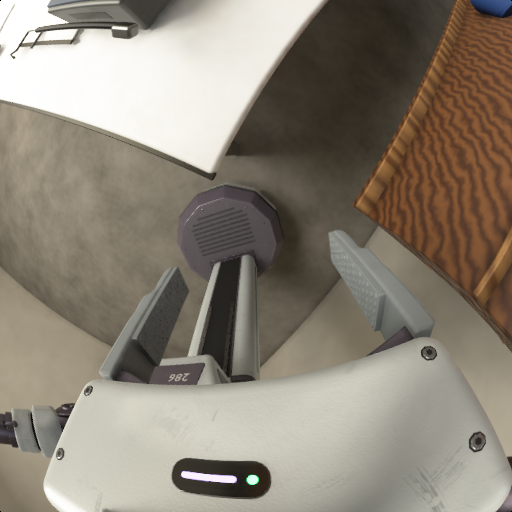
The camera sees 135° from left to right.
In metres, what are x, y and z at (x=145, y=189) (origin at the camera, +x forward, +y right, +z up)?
(1.122, -0.648, 0.390)

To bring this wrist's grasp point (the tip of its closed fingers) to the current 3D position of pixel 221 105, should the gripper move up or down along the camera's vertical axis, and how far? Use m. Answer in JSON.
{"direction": "up", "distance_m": 0.306}

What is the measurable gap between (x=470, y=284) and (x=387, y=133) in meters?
1.21

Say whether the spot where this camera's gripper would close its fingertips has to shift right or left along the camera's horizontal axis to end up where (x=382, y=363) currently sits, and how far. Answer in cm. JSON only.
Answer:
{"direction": "right", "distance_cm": 2.9}

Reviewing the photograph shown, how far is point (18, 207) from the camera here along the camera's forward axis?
3.514 feet

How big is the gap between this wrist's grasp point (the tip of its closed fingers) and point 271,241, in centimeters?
87.5

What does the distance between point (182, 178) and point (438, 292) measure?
1.38 m

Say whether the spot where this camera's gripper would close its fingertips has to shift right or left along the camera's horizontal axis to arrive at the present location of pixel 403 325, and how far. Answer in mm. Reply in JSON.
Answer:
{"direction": "right", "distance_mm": 53}

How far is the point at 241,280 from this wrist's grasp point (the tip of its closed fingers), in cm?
69.6

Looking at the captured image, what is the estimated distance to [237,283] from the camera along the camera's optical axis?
0.82 meters

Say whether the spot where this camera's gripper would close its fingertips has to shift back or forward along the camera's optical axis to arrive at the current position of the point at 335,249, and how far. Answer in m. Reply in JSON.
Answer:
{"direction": "back", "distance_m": 0.018}

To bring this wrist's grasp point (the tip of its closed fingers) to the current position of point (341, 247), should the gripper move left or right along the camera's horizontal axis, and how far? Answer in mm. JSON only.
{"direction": "right", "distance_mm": 49}

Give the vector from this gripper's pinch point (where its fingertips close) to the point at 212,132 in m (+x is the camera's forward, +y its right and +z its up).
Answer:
(0.239, -0.087, 0.255)

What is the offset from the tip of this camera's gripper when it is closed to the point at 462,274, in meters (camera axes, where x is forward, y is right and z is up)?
(0.057, 0.286, -0.020)

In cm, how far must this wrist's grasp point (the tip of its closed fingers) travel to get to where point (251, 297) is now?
61.6

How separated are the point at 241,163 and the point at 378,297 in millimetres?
1134

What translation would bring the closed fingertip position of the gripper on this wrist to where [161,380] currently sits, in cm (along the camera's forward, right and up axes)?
(12.3, -14.1, -18.2)

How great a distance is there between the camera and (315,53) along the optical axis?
0.78 m

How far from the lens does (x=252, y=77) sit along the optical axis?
1.090 feet

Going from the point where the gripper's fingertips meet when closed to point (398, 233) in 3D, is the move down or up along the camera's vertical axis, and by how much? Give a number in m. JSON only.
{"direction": "up", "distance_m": 0.049}
